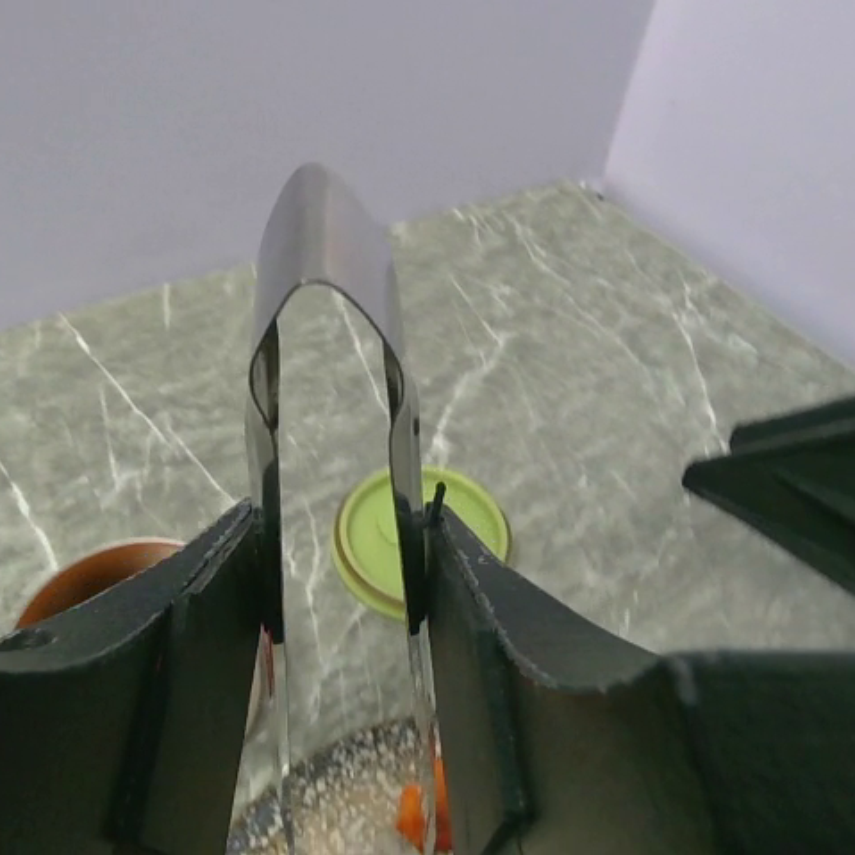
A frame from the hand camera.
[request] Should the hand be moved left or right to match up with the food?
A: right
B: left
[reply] A
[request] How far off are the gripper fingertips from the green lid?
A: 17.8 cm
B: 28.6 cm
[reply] B
